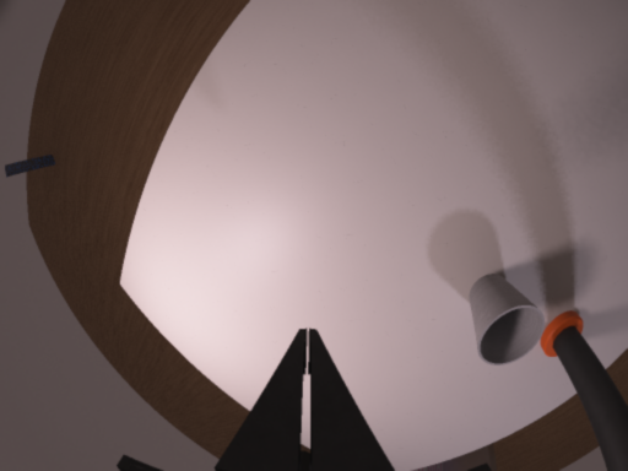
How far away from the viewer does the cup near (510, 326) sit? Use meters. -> It's roughly 0.247 m from the lens.
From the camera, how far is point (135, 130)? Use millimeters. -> 1133 mm.
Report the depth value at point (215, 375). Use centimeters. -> It's 54.6 cm away.
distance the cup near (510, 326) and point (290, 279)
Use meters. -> approx 0.327 m
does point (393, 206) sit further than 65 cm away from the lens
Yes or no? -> no
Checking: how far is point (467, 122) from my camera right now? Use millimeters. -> 240 mm from the camera.
